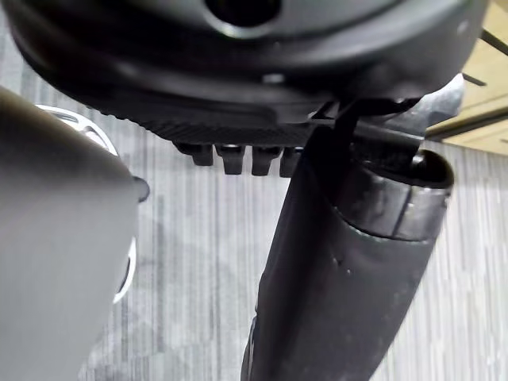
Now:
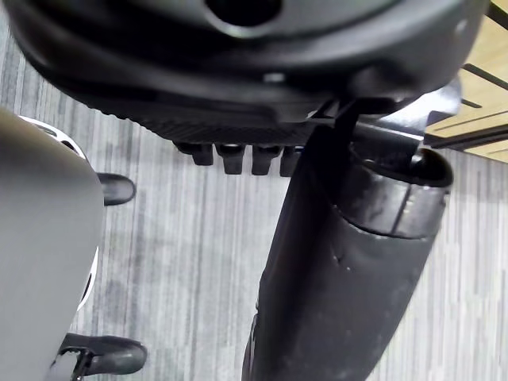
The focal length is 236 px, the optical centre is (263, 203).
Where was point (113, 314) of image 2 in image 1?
[141, 315]
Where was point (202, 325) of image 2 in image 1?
[224, 319]
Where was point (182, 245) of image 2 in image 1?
[200, 246]
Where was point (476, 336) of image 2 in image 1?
[468, 308]
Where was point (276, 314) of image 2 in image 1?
on the gripper
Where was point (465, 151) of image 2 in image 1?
[443, 141]
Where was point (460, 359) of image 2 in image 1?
[456, 331]
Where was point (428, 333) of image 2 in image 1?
[425, 309]
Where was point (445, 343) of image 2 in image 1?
[442, 317]
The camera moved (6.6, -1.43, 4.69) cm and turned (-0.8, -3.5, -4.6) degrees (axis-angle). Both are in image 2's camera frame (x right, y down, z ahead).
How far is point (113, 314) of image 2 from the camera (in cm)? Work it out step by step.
Same point in image 1: (141, 315)
Lens distortion: small
With the camera's turn undone = (141, 315) rotated by (0.8, 3.5, 4.6) degrees = (151, 299)
Parallax in x = 151 - 113 = 38 px
Pixels from centre = 151 - 263 = -112 px
Depth = (focal length * move right - pixels from centre * move ahead) / parallax = (236 * 6.6 - (-112) * 4.69) / 38 = (1557.6 - (-525.28)) / 38 = 2082.88 / 38 = 54.8 cm
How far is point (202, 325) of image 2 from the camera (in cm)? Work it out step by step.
Same point in image 1: (224, 319)
Lens distortion: small
With the camera's turn undone = (224, 319) rotated by (0.8, 3.5, 4.6) degrees = (230, 311)
Parallax in x = 230 - 202 = 28 px
Pixels from centre = 230 - 263 = -33 px
Depth = (focal length * move right - pixels from centre * move ahead) / parallax = (236 * 6.6 - (-33) * 4.69) / 28 = (1557.6 - (-154.77)) / 28 = 1712.37 / 28 = 61.2 cm
